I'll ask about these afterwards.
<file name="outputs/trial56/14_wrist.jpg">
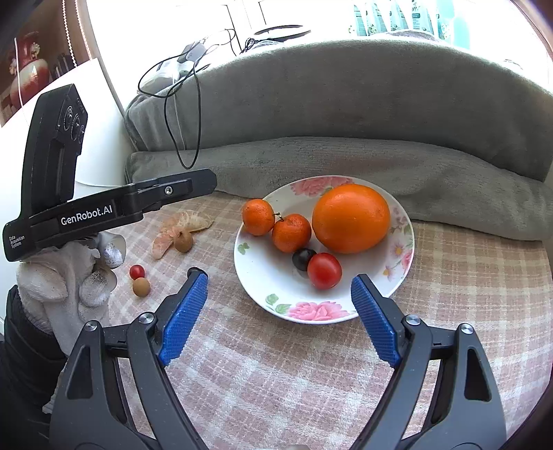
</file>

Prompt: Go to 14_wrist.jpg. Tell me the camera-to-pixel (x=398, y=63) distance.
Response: Approximately 148 millimetres.

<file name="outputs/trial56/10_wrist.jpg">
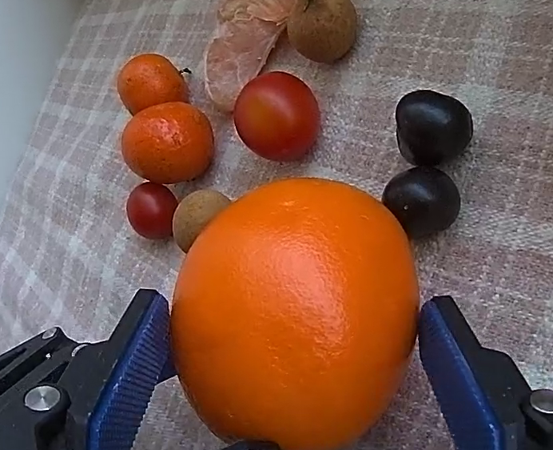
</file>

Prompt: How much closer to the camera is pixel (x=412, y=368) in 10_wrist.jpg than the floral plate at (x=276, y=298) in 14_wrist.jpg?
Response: 36 millimetres.

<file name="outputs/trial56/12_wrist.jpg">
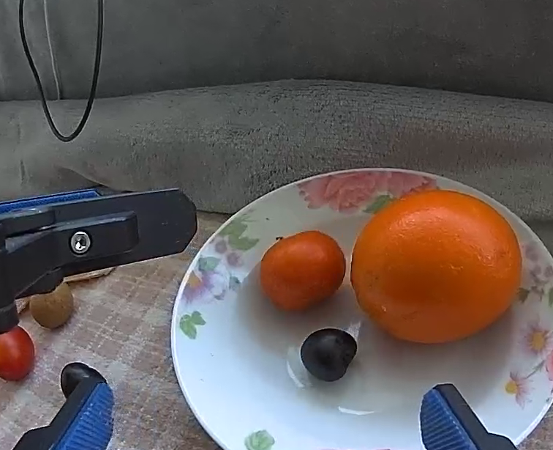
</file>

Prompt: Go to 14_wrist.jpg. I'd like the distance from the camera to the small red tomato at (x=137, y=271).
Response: Approximately 253 millimetres.

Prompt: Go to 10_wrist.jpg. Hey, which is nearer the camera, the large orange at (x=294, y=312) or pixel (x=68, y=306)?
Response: The large orange at (x=294, y=312).

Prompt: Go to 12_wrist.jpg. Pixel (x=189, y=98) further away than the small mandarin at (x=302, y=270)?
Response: Yes.

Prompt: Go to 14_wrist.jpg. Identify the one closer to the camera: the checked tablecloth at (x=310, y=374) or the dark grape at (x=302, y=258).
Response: The checked tablecloth.

